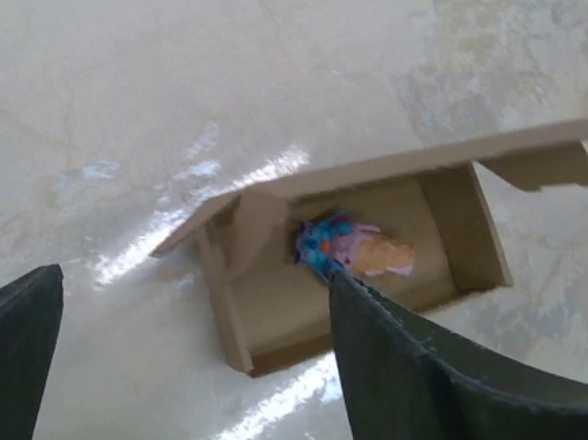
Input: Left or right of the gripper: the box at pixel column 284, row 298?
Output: Right
